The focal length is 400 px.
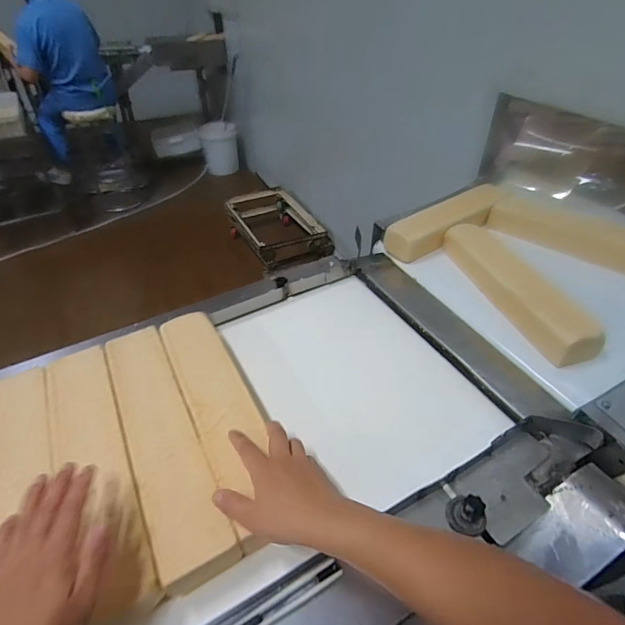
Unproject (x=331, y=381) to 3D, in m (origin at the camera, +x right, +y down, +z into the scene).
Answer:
(0.029, 0.107, 0.620)

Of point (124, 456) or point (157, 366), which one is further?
point (157, 366)

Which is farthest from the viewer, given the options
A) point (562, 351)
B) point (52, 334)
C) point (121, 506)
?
point (52, 334)

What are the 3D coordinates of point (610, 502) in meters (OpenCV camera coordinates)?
(0.322, 0.205, 0.429)

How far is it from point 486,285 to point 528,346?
130 mm

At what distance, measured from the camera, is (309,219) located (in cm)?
239.4

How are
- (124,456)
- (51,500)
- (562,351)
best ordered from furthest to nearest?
(562,351) > (124,456) > (51,500)

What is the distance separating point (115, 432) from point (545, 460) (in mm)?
529

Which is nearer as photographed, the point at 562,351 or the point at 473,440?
the point at 473,440

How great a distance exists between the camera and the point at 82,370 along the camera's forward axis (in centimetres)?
56.1

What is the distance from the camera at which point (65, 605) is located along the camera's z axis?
0.301 m

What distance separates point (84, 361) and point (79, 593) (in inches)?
13.27

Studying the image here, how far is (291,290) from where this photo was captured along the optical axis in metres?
0.737

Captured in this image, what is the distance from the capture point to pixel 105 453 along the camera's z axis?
465 mm

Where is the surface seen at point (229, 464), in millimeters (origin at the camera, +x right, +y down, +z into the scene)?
(-94, 171, 448)

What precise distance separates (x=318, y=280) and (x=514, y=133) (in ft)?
2.415

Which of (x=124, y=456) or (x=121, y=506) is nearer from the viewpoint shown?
(x=121, y=506)

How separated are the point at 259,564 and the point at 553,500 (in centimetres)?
33.4

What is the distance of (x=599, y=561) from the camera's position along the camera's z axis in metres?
0.412

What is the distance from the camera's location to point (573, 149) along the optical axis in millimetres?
933

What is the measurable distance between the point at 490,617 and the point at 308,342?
0.430 metres

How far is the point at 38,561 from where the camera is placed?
31.5cm

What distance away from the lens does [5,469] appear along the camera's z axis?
45.5 cm
